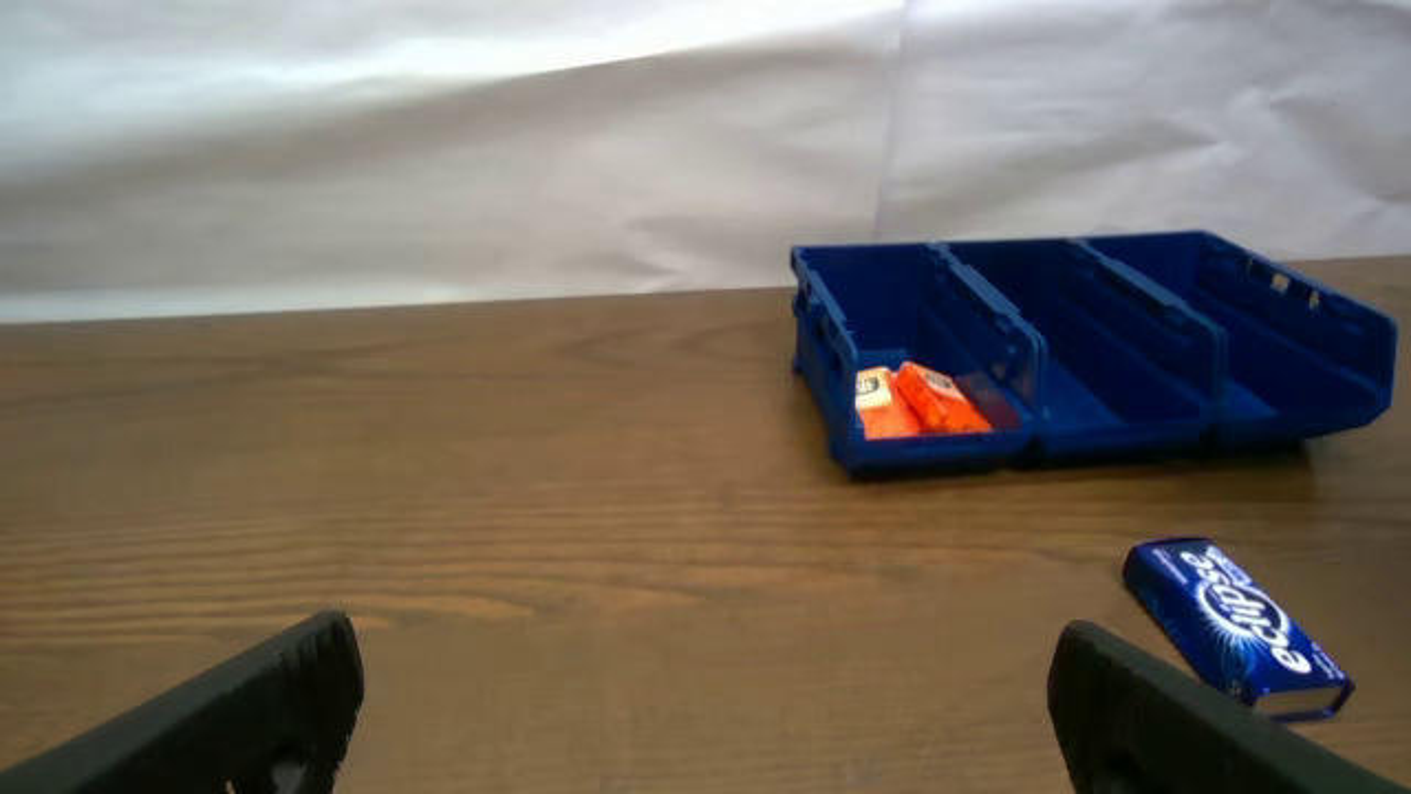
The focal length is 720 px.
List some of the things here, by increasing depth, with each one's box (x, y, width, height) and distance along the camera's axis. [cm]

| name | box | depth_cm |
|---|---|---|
| blue eclipse mint box | [1122, 538, 232, 183] | 27.0 |
| orange candy packet | [895, 362, 97, 70] | 38.9 |
| orange candy packet | [855, 366, 67, 73] | 39.0 |
| blue plastic bin | [791, 232, 605, 240] | 44.6 |

